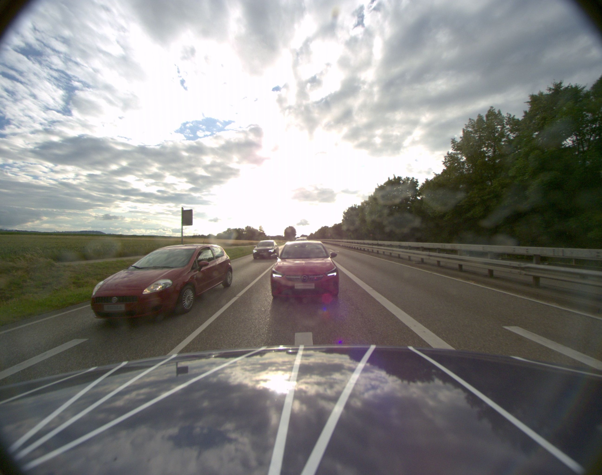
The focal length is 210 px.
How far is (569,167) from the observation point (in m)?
13.1

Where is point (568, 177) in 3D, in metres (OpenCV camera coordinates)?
(15.55, -3.64, 12.36)

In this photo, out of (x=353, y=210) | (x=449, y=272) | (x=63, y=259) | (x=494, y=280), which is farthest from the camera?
(x=353, y=210)

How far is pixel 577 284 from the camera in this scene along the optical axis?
14.5ft

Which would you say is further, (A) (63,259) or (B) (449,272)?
(A) (63,259)

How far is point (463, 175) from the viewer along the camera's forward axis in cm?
2091

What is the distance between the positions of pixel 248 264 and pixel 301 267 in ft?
32.3

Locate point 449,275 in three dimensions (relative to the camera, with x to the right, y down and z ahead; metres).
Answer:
(5.51, 1.35, 7.93)

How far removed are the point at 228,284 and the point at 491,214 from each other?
80.8 feet

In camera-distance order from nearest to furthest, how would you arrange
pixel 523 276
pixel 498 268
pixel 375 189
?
pixel 523 276
pixel 498 268
pixel 375 189

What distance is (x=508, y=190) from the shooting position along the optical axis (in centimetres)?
1609

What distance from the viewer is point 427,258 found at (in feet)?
32.3

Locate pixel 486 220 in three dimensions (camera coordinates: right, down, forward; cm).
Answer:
(1855, -191, 2131)

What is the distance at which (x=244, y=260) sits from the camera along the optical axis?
17.3 m

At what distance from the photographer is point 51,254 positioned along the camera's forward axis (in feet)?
41.6

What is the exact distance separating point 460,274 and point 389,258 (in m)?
6.24

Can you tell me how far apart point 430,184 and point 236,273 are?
22890 millimetres

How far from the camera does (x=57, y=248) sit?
47.5 feet

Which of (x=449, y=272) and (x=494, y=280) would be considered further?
(x=449, y=272)

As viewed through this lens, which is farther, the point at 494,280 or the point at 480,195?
the point at 480,195

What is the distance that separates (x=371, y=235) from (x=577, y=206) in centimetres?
3558

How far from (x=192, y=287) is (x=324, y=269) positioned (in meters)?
3.08

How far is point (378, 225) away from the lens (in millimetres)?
44893
